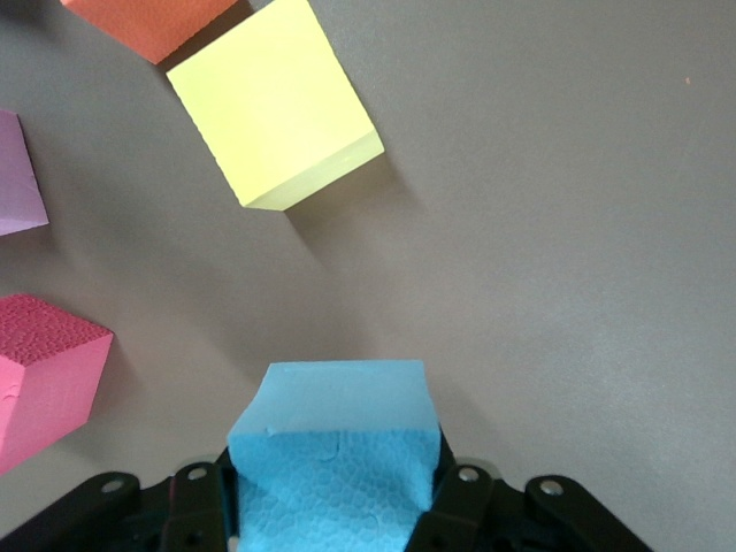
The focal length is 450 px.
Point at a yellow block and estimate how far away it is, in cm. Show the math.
Location: (269, 98)
Edges: (210, 145), (341, 69)
Apparent size = √((341 - 210)² + (145 - 69)²) = 151 px
Actual size ≈ 5.9 cm
Depth = focal length · actual size / apparent size = 450 · 5.9 / 151 = 17.6 cm
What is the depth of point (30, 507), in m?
0.276
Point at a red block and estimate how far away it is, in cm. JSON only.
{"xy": [52, 350], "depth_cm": 21.7}
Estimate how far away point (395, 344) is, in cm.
24.0
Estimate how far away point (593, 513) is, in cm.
9.9
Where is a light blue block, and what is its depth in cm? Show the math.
Location: (334, 443)
Edges: (230, 456), (438, 456)
Apparent size = 438 - 230 = 208 px
Actual size ≈ 5.5 cm
Depth = focal length · actual size / apparent size = 450 · 5.5 / 208 = 11.9 cm
